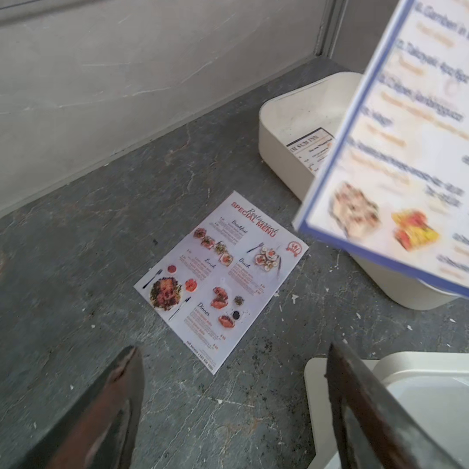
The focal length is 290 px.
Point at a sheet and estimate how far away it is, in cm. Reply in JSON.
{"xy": [218, 275], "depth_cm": 38.5}
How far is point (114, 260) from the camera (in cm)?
39.0
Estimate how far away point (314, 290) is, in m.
0.381
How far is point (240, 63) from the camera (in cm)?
60.7
